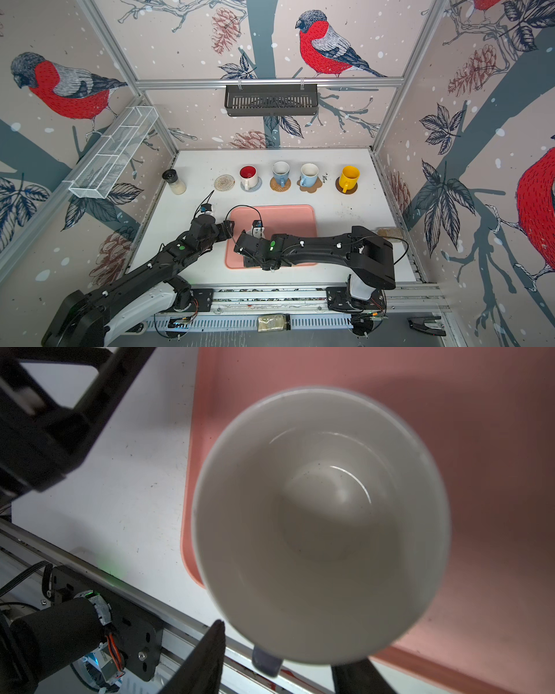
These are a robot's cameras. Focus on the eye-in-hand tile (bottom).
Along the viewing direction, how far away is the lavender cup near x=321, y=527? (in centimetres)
13.6 cm
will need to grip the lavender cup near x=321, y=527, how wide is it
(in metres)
0.086 m
